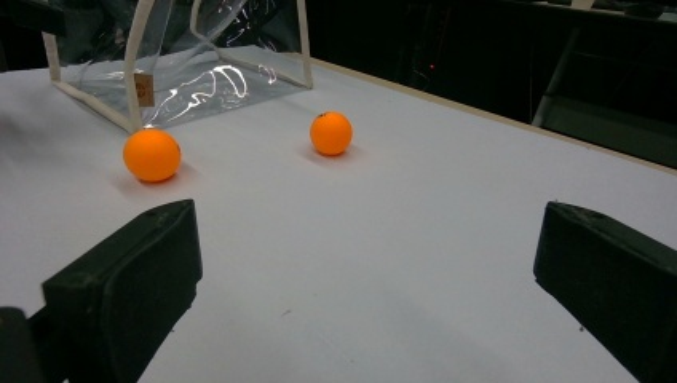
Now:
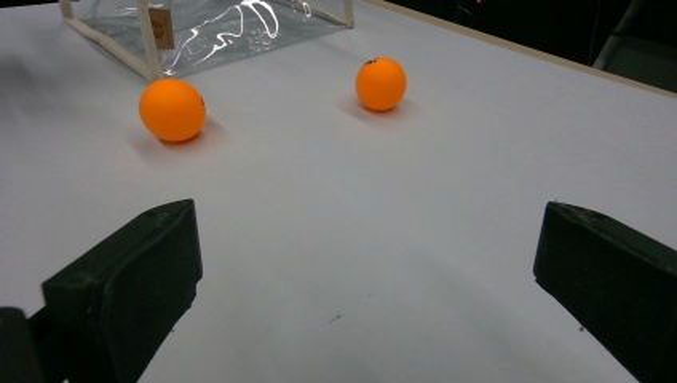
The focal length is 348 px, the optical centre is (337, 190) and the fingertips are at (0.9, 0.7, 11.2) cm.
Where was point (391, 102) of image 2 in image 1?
[340, 148]
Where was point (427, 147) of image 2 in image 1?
[370, 183]
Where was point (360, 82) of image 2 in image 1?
[313, 132]
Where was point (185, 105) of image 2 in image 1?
[164, 151]
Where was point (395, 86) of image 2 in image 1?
[343, 135]
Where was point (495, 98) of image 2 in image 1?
[431, 144]
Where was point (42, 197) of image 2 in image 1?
[32, 228]
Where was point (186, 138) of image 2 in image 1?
[163, 178]
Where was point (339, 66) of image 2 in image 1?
[299, 120]
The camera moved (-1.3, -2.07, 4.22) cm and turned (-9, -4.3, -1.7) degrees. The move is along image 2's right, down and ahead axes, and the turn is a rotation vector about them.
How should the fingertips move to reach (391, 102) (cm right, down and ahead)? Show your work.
In image 1: (340, 148)
Lens distortion: small
Without the rotation = (340, 148) rotated by (9, 4.3, 1.7) degrees = (369, 91)
Shift in x = 369 - 391 = -22 px
Pixels from centre = 369 - 337 = 32 px
Depth = (focal length * move right - pixels from centre * move ahead) / shift = (348 * (-1.3) - 32 * 4.22) / (-22) = (-452.4 - 135.04) / (-22) = -587.44 / (-22) = 26.7 cm
Right of the camera = (x - centre x) * depth / focal length = (391 - 337) * 26.7 / 348 = 4.1 cm
Down from the camera = (y - centre y) * depth / focal length = (102 - 190) * 26.7 / 348 = -6.8 cm
Offset = (right, down, depth) - fingertips = (4.1, -6.8, 26.7) - (0.9, 0.7, 11.2) = (3.2, -7.5, 15.5) cm
Between the fingers? no
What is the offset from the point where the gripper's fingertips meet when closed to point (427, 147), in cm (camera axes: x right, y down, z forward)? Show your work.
In image 1: (370, 183)
Lens distortion: small
Without the rotation = (370, 183) rotated by (9, 4.3, 1.7) degrees = (398, 129)
Shift in x = 398 - 427 = -29 px
Pixels from centre = 398 - 337 = 61 px
Depth = (focal length * move right - pixels from centre * move ahead) / shift = (348 * (-1.3) - 61 * 4.22) / (-29) = (-452.4 - 257.42) / (-29) = -709.82 / (-29) = 24.5 cm
Right of the camera = (x - centre x) * depth / focal length = (427 - 337) * 24.5 / 348 = 6.3 cm
Down from the camera = (y - centre y) * depth / focal length = (147 - 190) * 24.5 / 348 = -3.0 cm
Offset = (right, down, depth) - fingertips = (6.3, -3.0, 24.5) - (0.9, 0.7, 11.2) = (5.4, -3.7, 13.3) cm
Between the fingers? no
